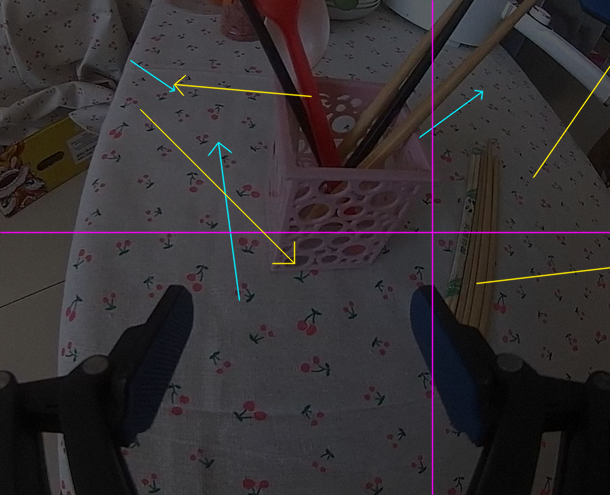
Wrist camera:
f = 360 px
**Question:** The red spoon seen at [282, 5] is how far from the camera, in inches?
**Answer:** 5.5

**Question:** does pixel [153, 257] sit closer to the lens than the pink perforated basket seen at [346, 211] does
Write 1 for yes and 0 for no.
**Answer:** 0

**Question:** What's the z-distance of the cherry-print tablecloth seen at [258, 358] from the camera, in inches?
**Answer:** 8.0

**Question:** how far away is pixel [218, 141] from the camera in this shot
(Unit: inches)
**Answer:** 11.0

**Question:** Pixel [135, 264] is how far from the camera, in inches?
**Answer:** 8.5

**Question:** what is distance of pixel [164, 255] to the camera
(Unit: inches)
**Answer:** 8.8

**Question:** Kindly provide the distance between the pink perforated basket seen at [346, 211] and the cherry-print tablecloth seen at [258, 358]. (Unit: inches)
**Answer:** 3.9

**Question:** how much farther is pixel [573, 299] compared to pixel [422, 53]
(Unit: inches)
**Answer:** 3.5

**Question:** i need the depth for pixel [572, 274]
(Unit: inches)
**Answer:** 10.9

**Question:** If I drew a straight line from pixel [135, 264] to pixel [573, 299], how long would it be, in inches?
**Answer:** 14.1

